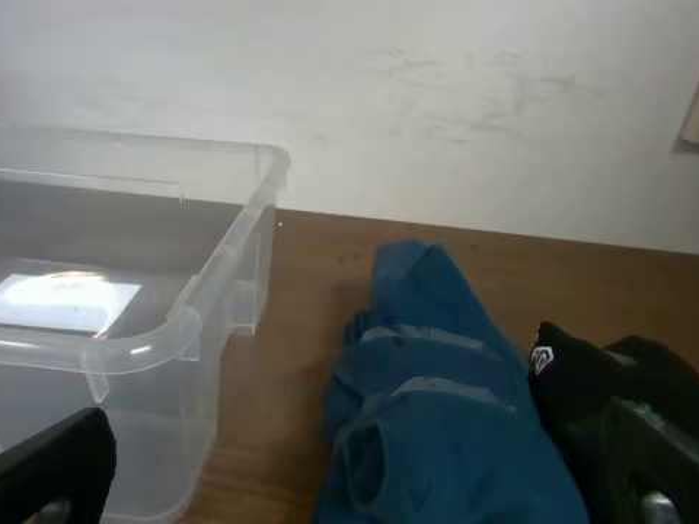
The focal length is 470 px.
When you look at this picture and think about how far things are from the camera, which would you say is nearer, point (423, 128) or point (50, 194)? Format: JSON

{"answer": "point (50, 194)"}

Relative to point (5, 172), how far back does point (663, 66) sit in centimetres? Format: JSON

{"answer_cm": 10.2}

Could you estimate how far point (425, 66) is from the camera in centimetres? Format: JSON

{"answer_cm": 54.2}

Need depth of point (207, 29) from the camera. Measure in centimetres. Format: JSON

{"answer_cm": 54.3}

Tell me the distance from the viewpoint to point (345, 502). Measure in centimetres. Format: JSON

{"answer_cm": 21.9}

how far away is point (345, 502) from point (663, 66)
Measure in centimetres. Format: JSON

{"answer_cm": 56.3}

how far away is point (425, 66) from point (5, 172)
Measure in centimetres. Format: JSON

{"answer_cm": 44.3}

